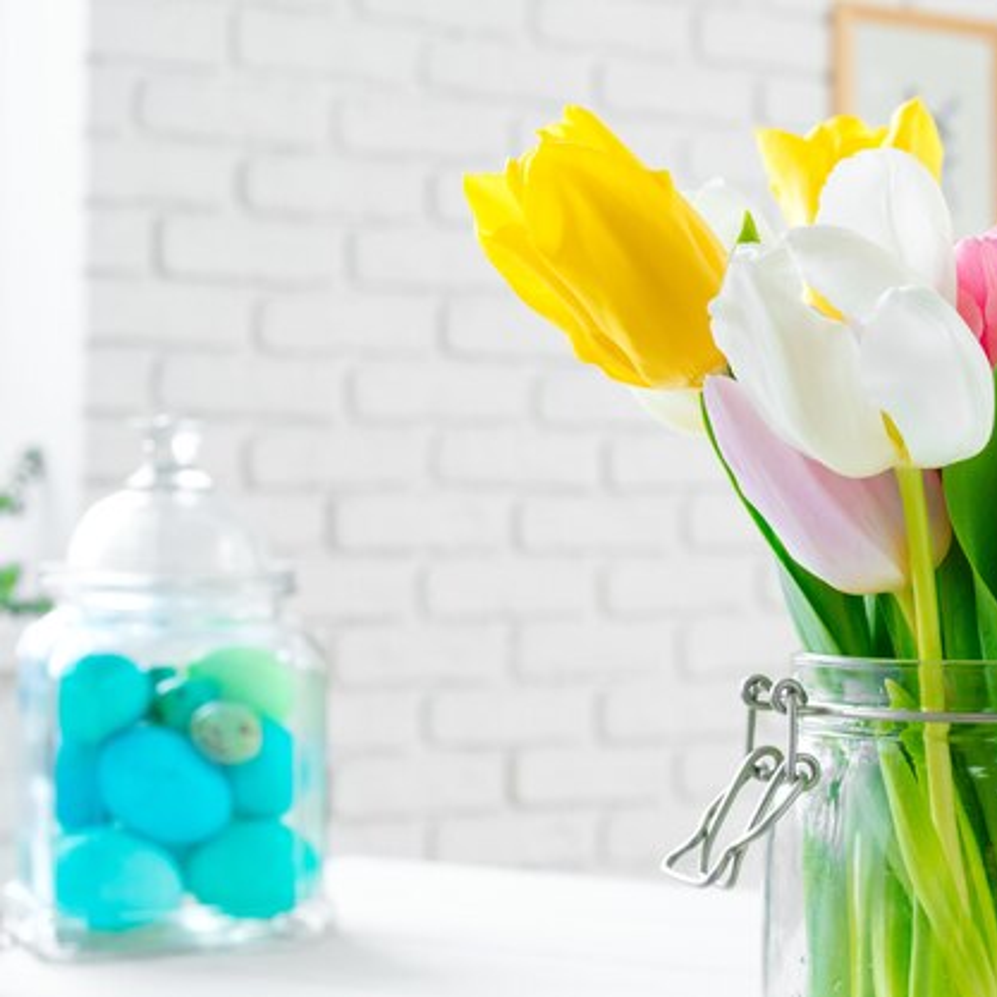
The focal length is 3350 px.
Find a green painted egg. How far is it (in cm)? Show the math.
Position in the image: (252, 869)
Endpoints: (187, 876), (319, 864)
Size in pixels = √((319 - 187)² + (876 - 864)²) = 133 px
True size ≈ 4.9 cm
Depth = focal length × true size / size in pixels = 3350 × 4.9 / 133 = 123.4 cm
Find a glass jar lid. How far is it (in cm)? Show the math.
Position in the image: (163, 529)
Endpoints: (72, 536), (242, 524)
Size in pixels = √((242 - 72)² + (536 - 524)²) = 170 px
True size ≈ 6.5 cm
Depth = focal length × true size / size in pixels = 3350 × 6.5 / 170 = 128.1 cm
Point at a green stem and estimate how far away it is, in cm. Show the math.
Position in the image: (928, 658)
Endpoints: (909, 467), (962, 902)
Size in pixels = √((962 - 909)² + (902 - 467)²) = 438 px
True size ≈ 11.0 cm
Depth = focal length × true size / size in pixels = 3350 × 11.0 / 438 = 84.1 cm
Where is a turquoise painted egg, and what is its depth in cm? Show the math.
Position in the image: (163, 787)
Endpoints: (104, 749), (223, 826)
Size in pixels = √((223 - 104)² + (826 - 749)²) = 142 px
True size ≈ 5.2 cm
Depth = focal length × true size / size in pixels = 3350 × 5.2 / 142 = 122.7 cm
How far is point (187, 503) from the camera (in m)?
1.296
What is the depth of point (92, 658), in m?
1.233
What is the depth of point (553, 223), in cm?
85.1
